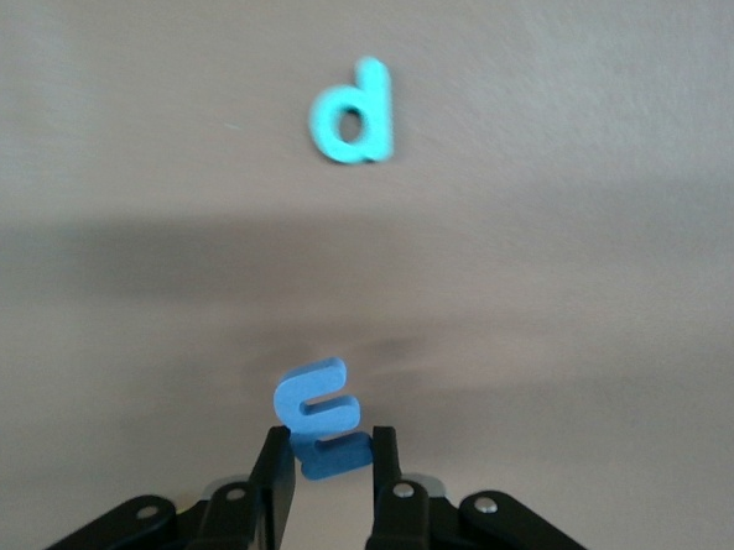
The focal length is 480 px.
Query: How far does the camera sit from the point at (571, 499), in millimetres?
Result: 199mm
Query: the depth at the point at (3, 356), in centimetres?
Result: 17.9cm
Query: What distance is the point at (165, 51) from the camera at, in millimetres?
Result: 158mm
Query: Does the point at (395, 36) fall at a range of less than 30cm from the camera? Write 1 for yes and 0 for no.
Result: 1
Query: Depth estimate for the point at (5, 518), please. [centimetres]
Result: 19.4cm
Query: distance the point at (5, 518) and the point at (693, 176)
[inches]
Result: 11.7in
